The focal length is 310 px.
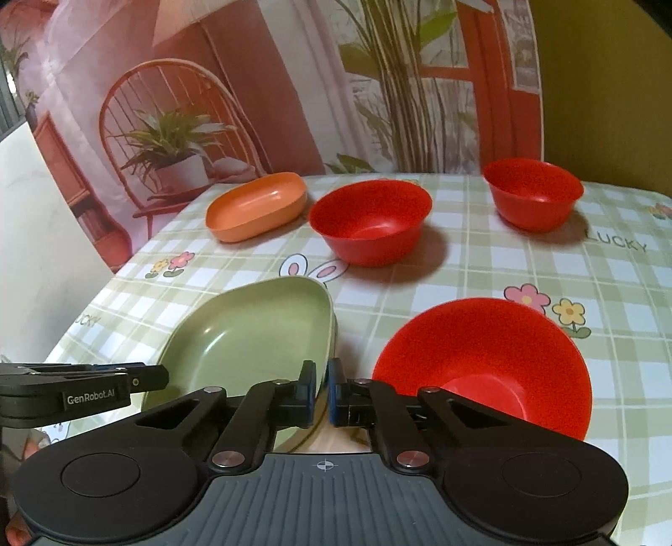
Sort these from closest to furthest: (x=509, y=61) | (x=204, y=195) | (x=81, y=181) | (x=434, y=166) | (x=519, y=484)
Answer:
1. (x=519, y=484)
2. (x=509, y=61)
3. (x=434, y=166)
4. (x=204, y=195)
5. (x=81, y=181)

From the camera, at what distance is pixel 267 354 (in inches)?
8.12

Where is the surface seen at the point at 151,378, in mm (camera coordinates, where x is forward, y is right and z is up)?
(188, -117, -58)

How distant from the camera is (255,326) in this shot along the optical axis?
22.3 cm

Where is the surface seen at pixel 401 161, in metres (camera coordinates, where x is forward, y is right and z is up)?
(0.494, 0.136, 0.227)

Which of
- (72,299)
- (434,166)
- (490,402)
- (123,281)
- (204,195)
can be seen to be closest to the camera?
(490,402)

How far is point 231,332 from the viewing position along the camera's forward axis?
8.96 inches

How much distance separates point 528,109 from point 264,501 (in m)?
0.516

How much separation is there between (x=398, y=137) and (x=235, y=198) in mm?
281

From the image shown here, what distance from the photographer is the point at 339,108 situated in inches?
17.78

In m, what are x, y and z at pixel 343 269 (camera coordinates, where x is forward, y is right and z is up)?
(0.305, 0.021, 0.024)

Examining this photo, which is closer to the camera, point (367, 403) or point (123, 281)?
point (367, 403)

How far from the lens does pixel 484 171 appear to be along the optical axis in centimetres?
29.0

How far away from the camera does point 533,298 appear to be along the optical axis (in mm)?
216

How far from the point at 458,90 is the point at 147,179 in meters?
0.703

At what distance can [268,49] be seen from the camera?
385 mm

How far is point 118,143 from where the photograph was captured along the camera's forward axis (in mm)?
574

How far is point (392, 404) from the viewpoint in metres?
0.082

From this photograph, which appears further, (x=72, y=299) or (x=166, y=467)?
(x=72, y=299)

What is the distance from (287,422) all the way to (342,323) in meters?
0.165

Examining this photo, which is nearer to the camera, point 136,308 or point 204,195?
point 136,308

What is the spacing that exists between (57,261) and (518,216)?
1.310 metres

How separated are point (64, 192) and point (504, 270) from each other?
3.640 feet
